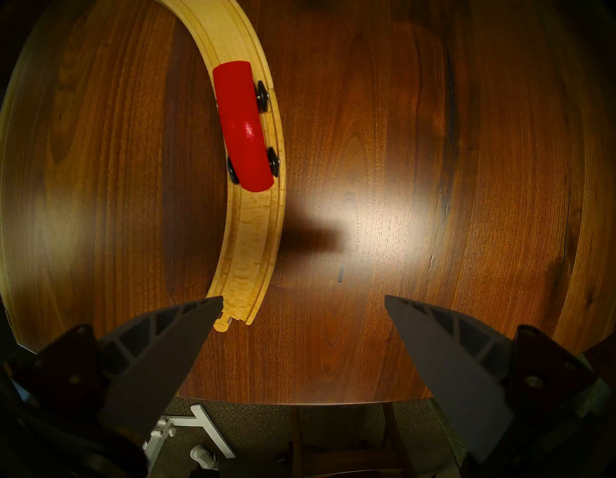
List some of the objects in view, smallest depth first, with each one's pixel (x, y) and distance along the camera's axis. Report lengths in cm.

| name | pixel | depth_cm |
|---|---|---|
| red toy train car | [252, 165] | 13.3 |
| wooden toy train track | [223, 35] | 13.9 |
| wooden chair | [392, 456] | 74.7 |
| white metal stand | [164, 428] | 102.6 |
| white shoe | [199, 454] | 106.5 |

